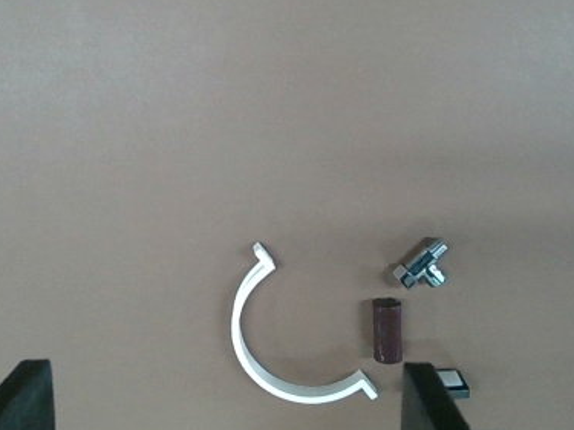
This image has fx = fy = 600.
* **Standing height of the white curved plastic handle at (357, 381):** 20 millimetres
